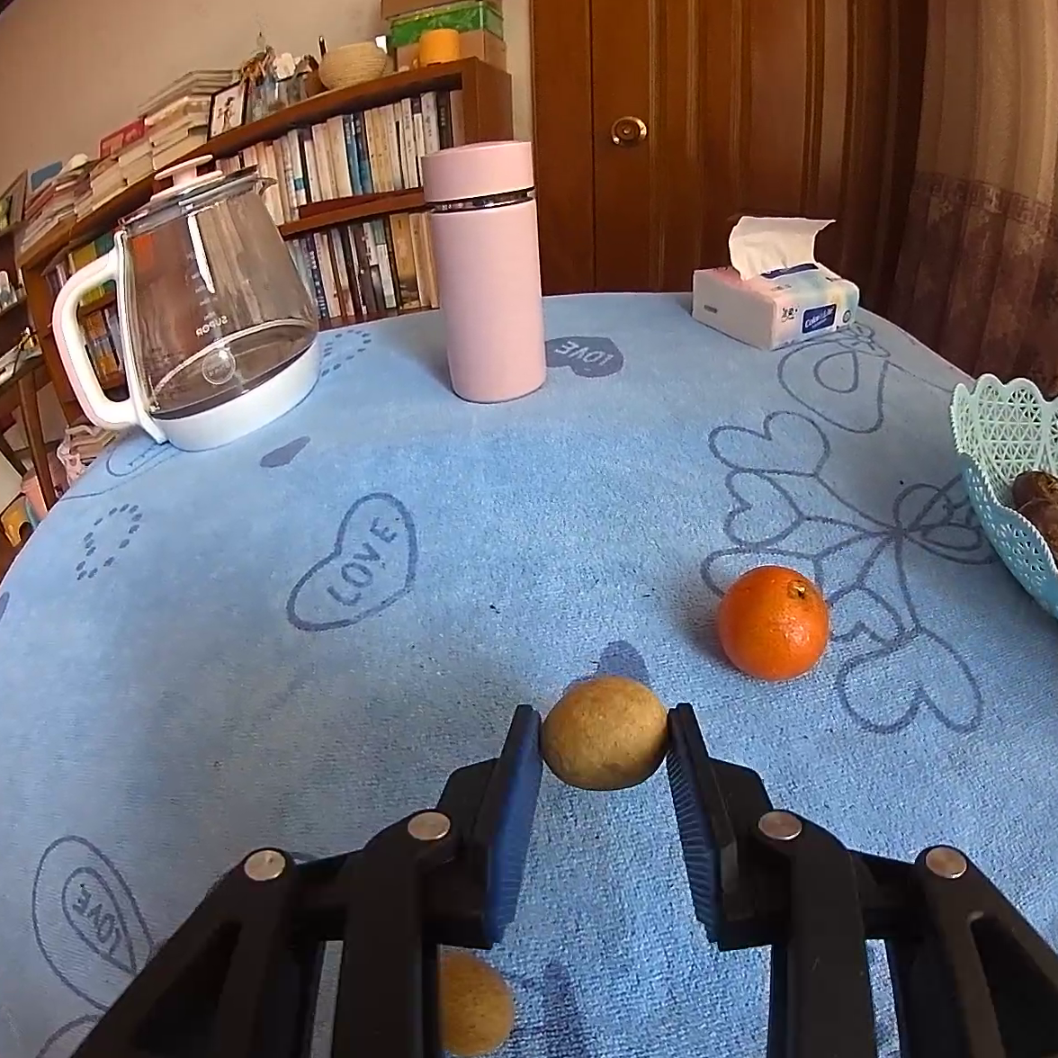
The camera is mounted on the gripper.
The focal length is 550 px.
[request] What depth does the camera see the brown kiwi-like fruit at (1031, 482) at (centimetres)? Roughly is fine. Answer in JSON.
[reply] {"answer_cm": 24}
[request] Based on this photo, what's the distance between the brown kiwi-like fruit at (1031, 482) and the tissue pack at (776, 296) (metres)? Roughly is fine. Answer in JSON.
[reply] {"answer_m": 0.23}
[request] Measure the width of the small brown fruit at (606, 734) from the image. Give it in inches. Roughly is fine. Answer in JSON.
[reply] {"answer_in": 1}
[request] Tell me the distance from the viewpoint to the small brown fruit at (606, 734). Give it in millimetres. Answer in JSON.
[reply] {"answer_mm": 110}
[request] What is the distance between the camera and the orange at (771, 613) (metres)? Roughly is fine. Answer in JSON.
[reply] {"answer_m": 0.17}
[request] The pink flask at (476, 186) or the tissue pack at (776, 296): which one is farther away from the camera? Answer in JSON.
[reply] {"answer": "tissue pack"}
